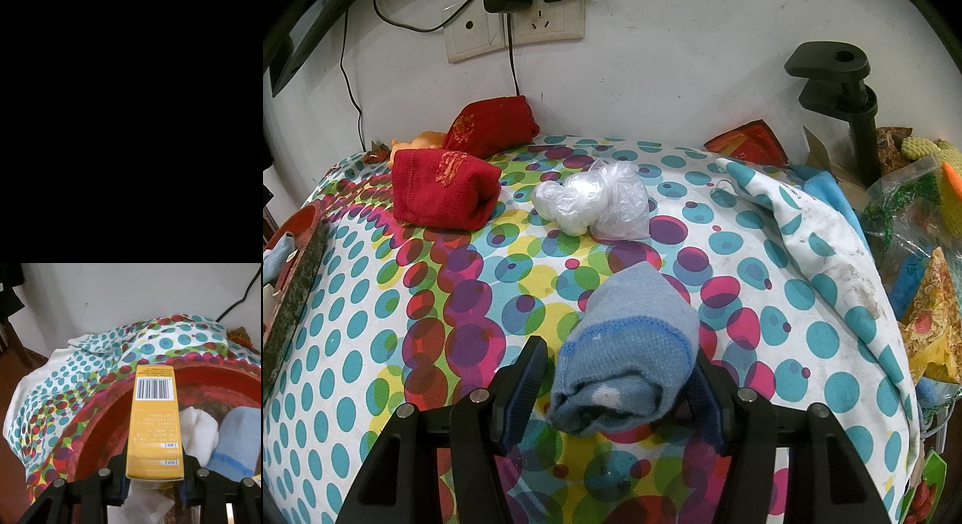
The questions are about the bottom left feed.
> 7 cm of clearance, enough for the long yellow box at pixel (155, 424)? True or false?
true
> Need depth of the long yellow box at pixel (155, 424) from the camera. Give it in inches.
3.6 in
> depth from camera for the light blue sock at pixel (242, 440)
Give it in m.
0.137 m
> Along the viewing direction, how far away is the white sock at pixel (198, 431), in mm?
138 mm
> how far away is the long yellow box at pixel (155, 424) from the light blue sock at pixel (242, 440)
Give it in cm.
10.6 cm
